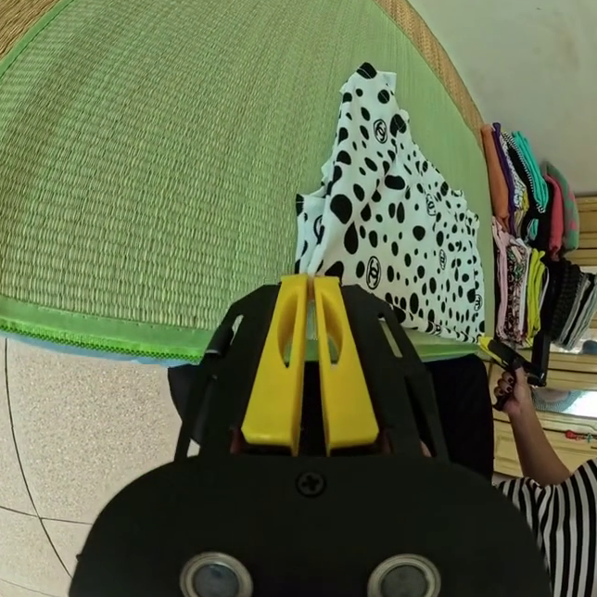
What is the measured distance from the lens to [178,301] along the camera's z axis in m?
0.278

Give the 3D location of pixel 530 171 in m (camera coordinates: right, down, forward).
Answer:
(1.362, -0.736, 1.039)

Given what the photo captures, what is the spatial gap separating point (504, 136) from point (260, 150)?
1.767 meters

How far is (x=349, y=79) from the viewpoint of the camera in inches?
17.19

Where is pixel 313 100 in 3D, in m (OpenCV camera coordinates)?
(0.025, -0.367, 0.401)

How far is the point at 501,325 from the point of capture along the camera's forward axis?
123.2cm

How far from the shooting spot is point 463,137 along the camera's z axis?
3.143 ft

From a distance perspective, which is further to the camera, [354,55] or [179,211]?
[354,55]

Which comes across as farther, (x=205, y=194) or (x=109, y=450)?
(x=109, y=450)

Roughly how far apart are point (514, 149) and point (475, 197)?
65.0 centimetres

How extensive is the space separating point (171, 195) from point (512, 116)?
7.356 ft

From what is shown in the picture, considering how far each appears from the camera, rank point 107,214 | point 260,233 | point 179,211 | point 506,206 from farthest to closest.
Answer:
point 506,206, point 260,233, point 179,211, point 107,214

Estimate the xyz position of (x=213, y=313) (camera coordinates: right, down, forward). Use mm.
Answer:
(-100, 18, 301)

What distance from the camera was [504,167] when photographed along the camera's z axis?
1151 millimetres

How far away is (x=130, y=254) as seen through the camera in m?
0.245

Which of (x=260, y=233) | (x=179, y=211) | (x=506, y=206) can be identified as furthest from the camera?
(x=506, y=206)

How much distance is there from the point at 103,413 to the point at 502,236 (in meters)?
2.315

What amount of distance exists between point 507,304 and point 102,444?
87.88 inches

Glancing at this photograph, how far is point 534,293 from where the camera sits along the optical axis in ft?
3.772

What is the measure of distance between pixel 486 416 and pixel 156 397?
1.403 metres

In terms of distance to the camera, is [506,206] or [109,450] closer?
[109,450]

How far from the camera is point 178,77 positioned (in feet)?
0.828

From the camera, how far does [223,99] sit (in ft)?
0.979
